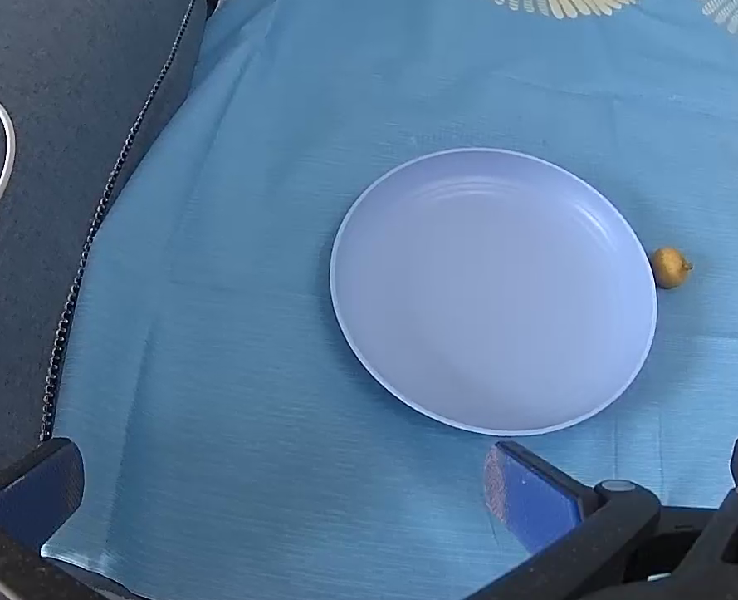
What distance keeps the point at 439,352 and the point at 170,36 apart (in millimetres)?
320

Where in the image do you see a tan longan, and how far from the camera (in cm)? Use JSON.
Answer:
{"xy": [672, 267], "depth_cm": 35.4}

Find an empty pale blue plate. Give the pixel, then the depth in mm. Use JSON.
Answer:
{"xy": [493, 290], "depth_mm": 354}

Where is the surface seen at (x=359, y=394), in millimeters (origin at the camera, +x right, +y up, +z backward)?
(-4, -50, -328)

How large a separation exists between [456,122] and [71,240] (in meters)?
0.276

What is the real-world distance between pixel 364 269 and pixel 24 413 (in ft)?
0.672

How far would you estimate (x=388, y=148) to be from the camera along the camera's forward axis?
421mm

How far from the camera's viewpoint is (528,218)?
374 mm

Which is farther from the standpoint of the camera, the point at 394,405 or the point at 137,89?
the point at 137,89

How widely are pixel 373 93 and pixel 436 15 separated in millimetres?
117

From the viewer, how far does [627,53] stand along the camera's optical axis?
1.572 feet

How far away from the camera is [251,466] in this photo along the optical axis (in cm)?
30.5

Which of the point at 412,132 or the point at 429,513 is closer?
the point at 429,513

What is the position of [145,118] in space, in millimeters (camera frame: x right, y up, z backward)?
(-156, 130, -406)

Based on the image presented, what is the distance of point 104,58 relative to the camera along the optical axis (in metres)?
0.348

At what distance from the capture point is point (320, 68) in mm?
461

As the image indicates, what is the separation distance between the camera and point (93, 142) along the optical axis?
0.341m

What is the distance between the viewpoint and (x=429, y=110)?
1.445ft

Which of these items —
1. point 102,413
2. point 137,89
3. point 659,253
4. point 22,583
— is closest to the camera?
point 22,583
